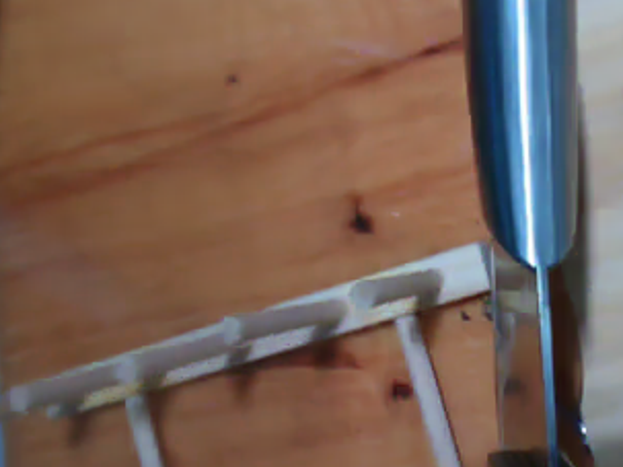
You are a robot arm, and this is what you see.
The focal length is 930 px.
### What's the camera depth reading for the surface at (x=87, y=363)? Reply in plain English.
From where the picture was taken, the surface at (x=87, y=363) is about 44.3 centimetres away.

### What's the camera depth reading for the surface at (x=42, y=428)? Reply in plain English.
From where the picture was taken, the surface at (x=42, y=428) is about 45.2 centimetres away.

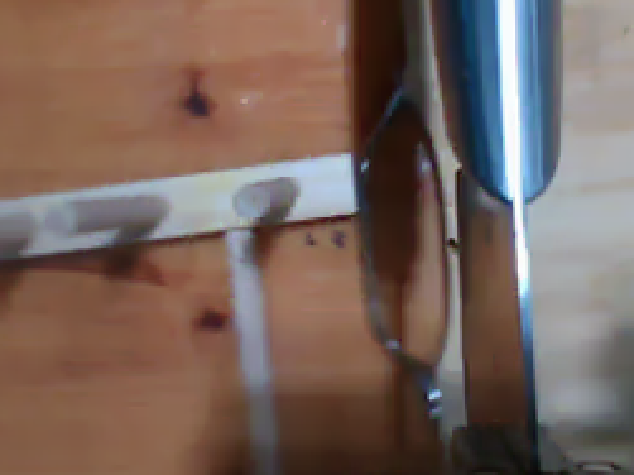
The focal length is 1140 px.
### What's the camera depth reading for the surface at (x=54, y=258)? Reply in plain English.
From where the picture was taken, the surface at (x=54, y=258) is about 39.5 centimetres away.

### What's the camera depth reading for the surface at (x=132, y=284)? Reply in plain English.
From where the picture was taken, the surface at (x=132, y=284) is about 39.4 centimetres away.

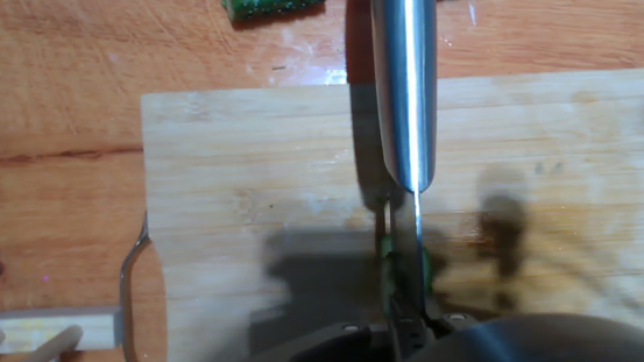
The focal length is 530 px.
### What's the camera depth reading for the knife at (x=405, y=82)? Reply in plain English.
From where the picture was taken, the knife at (x=405, y=82) is about 19.2 centimetres away.

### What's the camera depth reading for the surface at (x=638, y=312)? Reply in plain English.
From where the picture was taken, the surface at (x=638, y=312) is about 29.0 centimetres away.

